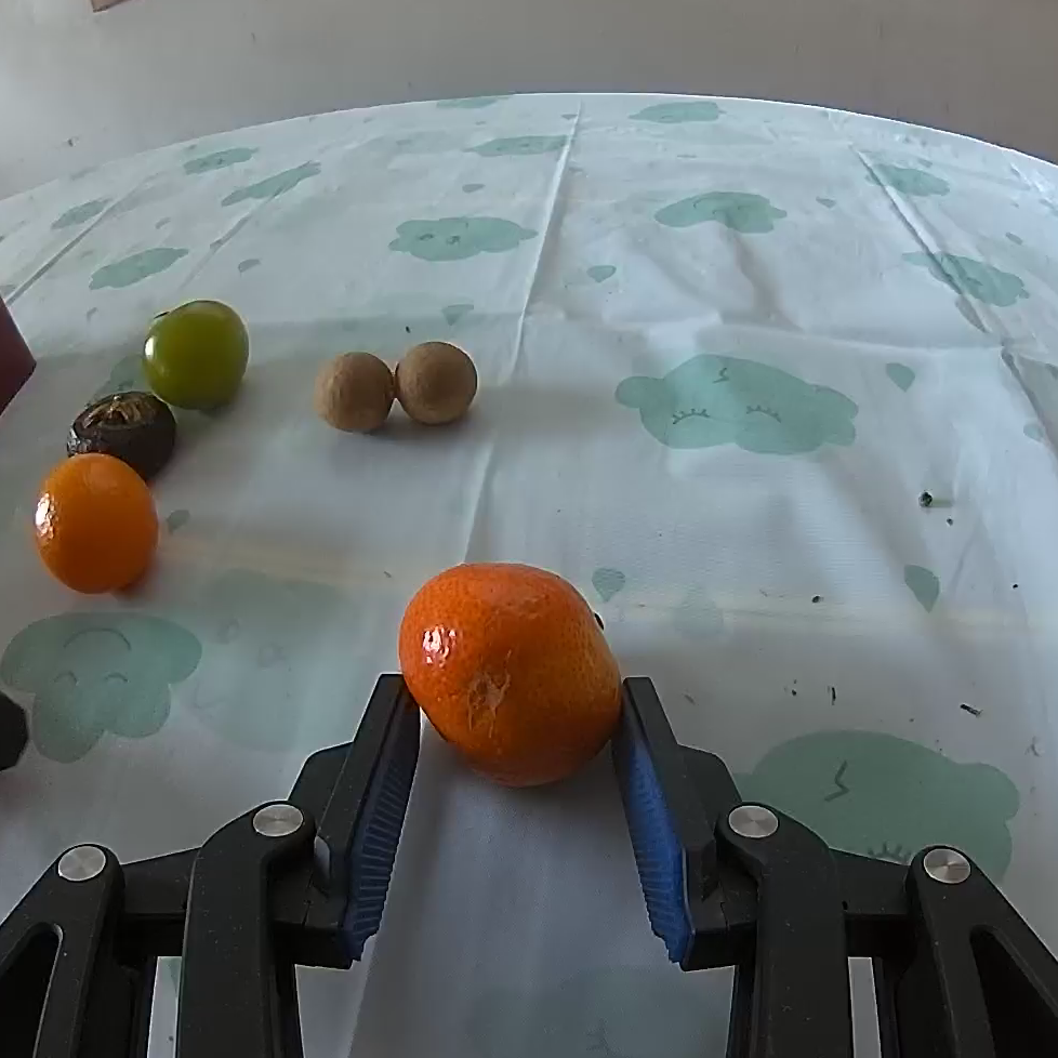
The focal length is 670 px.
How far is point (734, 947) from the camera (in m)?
0.063
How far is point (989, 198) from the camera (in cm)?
28.8
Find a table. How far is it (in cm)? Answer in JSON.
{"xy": [1050, 436], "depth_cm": 16.1}
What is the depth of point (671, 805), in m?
0.080
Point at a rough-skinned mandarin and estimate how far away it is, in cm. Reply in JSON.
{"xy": [508, 669], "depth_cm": 9.5}
